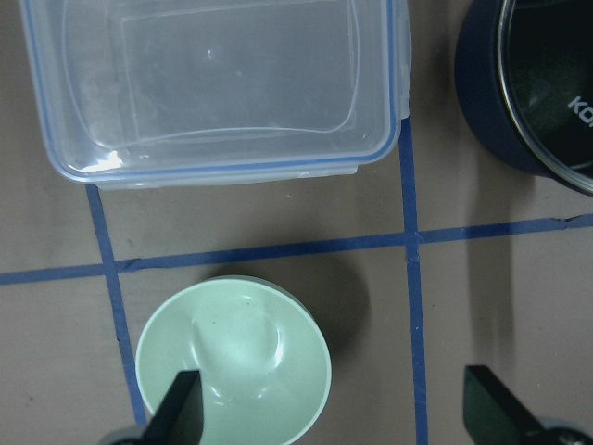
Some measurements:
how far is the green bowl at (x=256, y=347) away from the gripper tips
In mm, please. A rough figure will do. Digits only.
196
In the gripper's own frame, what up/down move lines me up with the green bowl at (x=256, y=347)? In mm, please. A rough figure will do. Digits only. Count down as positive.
63
